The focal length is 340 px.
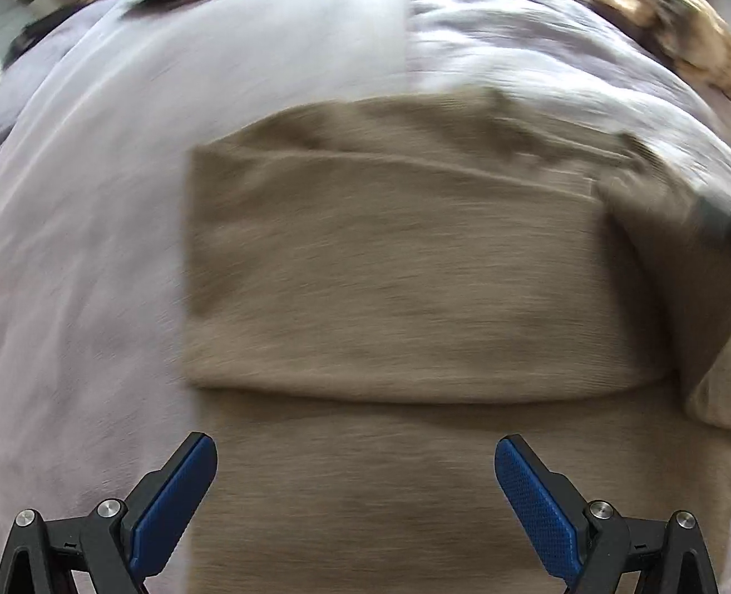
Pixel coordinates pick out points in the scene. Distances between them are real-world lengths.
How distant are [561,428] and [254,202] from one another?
20.5 centimetres

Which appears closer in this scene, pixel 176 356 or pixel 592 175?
pixel 176 356

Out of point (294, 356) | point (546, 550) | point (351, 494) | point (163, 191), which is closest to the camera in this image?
point (546, 550)

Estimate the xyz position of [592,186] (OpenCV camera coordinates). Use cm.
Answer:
(15.4, -8.0, 18.9)

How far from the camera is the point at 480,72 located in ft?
0.736

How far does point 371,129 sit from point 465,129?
6.0 centimetres

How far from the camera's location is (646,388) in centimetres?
14.9

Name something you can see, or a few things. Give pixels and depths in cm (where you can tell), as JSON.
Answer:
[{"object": "tan knit sweater", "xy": [396, 303], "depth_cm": 16.4}, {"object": "lilac bedspread", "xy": [73, 248], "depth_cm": 17.7}, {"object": "beige fluffy blanket", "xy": [674, 19]}]

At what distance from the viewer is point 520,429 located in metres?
0.143

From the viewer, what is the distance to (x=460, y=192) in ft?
0.603

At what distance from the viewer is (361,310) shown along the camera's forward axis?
163 millimetres

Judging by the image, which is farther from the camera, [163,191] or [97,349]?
[163,191]

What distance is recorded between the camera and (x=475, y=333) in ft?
0.509

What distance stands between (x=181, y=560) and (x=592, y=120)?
0.408 m

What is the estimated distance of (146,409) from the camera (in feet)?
0.501

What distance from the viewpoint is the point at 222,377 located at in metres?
0.154

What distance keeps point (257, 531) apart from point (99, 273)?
18.2cm

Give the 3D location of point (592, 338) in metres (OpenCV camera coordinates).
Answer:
(0.122, 0.019, 0.154)
